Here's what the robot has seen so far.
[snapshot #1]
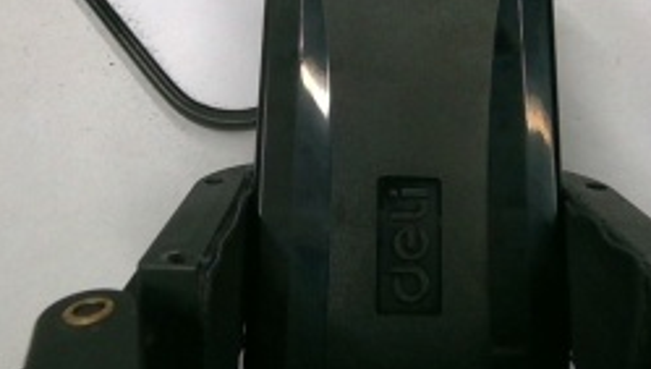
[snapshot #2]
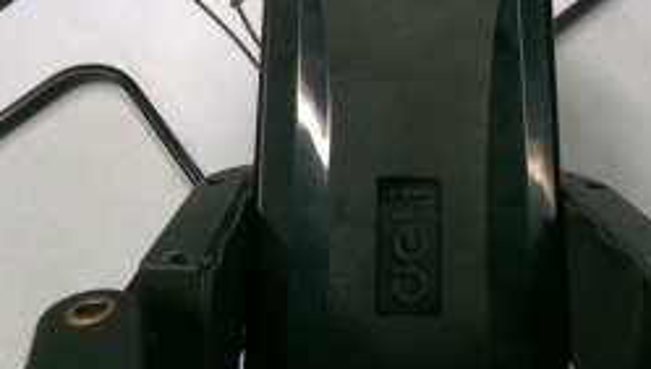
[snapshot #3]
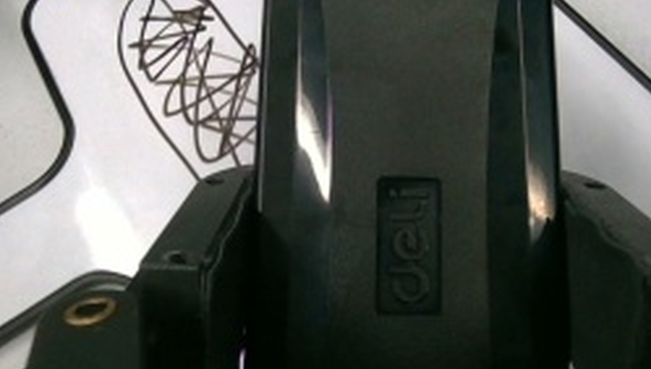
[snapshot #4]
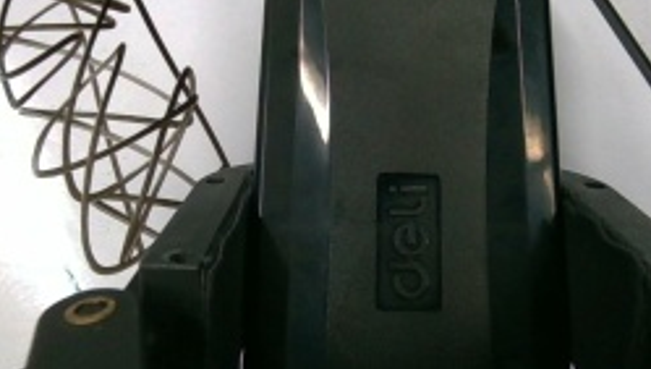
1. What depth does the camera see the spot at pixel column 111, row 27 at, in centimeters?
~12.5 cm
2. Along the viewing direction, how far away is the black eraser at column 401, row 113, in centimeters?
~8.0 cm
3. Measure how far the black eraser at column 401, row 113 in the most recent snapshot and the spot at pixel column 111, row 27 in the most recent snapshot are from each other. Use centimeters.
~7.8 cm
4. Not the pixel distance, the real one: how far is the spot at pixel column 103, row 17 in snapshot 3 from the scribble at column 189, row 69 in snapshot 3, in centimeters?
~4.7 cm
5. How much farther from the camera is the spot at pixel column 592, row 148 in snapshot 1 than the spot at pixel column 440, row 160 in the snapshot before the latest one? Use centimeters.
4.4 cm
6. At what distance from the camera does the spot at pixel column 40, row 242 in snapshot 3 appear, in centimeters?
~18.3 cm
